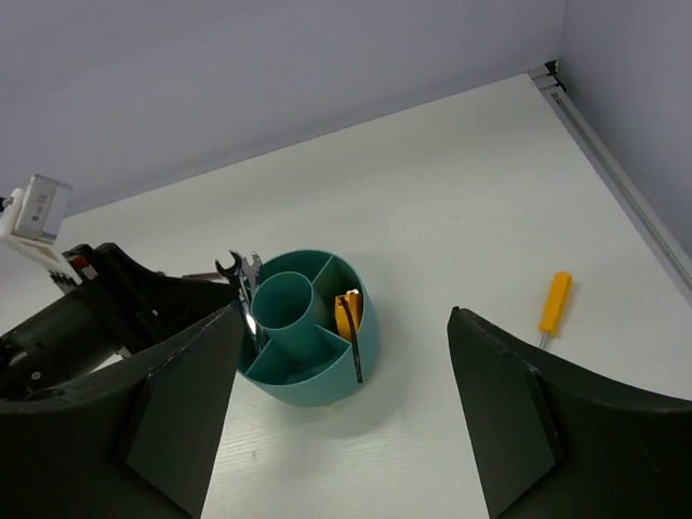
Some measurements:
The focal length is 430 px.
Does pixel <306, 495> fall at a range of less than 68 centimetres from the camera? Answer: yes
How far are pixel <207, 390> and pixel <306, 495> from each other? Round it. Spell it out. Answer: thirty-four centimetres
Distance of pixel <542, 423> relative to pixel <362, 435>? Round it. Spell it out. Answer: thirty-seven centimetres
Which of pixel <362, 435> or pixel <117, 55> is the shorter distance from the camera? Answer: pixel <362, 435>
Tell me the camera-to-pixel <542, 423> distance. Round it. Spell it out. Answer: eight centimetres
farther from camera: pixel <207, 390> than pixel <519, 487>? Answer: yes
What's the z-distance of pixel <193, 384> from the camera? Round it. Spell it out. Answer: ten centimetres
